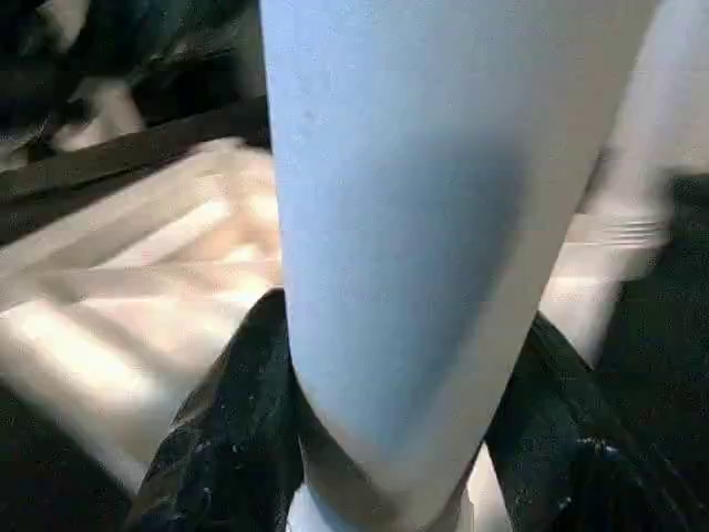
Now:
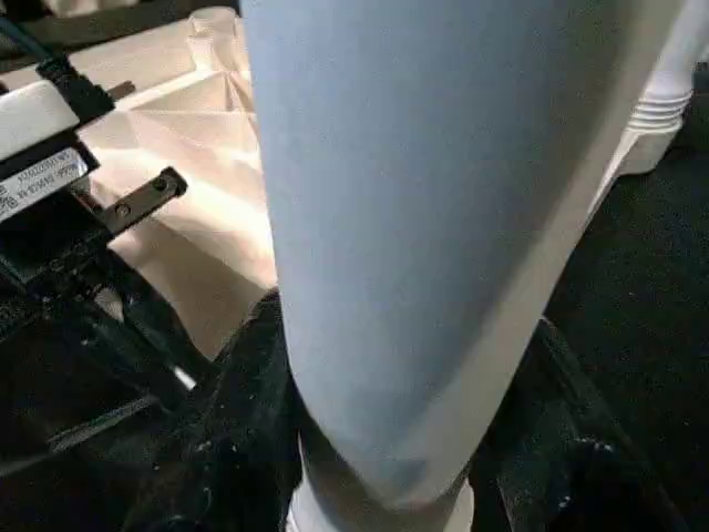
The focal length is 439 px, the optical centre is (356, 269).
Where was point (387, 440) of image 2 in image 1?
moved
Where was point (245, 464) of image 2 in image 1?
on the gripper
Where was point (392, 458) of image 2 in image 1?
moved
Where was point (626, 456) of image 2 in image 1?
on the gripper
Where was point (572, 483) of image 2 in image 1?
on the gripper
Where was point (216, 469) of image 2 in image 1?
on the gripper
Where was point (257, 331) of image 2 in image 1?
on the gripper
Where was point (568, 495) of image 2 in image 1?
on the gripper
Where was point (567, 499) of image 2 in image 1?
on the gripper
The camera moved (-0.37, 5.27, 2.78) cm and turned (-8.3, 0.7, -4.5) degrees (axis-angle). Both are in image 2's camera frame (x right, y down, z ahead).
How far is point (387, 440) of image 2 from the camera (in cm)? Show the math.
In image 1: it moved, so can't triangulate
Depth by eye ≈ 7.0 cm
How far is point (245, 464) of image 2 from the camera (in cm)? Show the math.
In image 1: it moves with the camera, so can't triangulate
Depth by eye ≈ 5.7 cm
